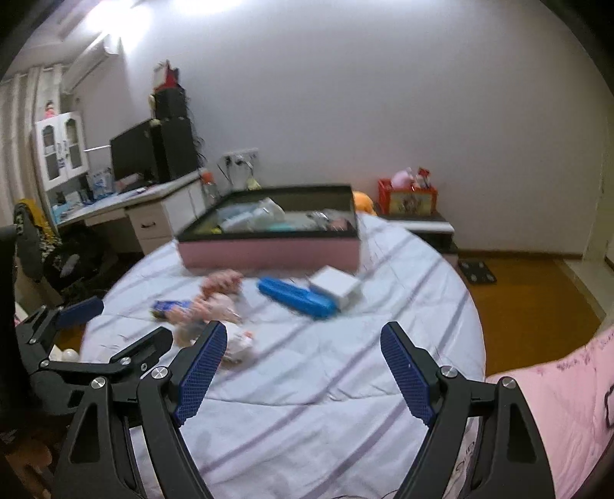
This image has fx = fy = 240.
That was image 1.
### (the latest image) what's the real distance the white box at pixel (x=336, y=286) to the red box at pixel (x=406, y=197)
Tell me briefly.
~1117 mm

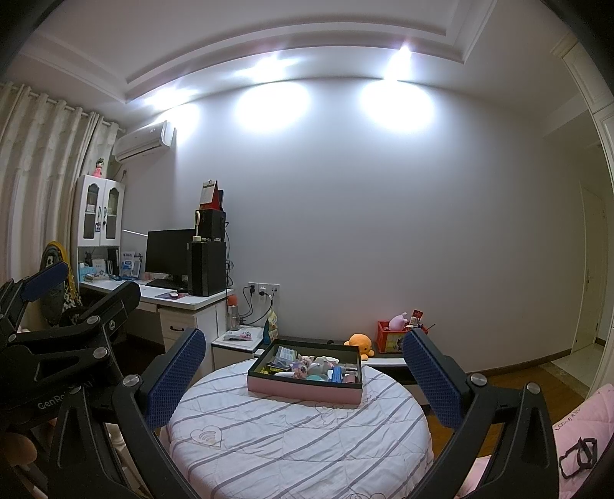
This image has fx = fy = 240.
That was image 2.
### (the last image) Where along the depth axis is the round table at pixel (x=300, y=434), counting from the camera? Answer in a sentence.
The camera is 372 mm from the round table at pixel (x=300, y=434).

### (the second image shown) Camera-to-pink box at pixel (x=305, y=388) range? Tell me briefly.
Maybe 494 mm.

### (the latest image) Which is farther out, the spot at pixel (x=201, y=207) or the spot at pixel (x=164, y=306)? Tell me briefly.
The spot at pixel (x=201, y=207) is the farther one.

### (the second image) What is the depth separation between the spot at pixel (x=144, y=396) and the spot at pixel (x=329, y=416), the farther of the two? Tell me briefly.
Depth difference is 363 mm.

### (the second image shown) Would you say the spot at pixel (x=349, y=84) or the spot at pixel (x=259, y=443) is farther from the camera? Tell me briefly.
The farther one is the spot at pixel (x=349, y=84).

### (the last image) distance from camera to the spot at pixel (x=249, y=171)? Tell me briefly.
The camera is 1712 mm from the spot at pixel (x=249, y=171).

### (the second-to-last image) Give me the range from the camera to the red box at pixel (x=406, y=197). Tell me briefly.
Around 1158 mm.

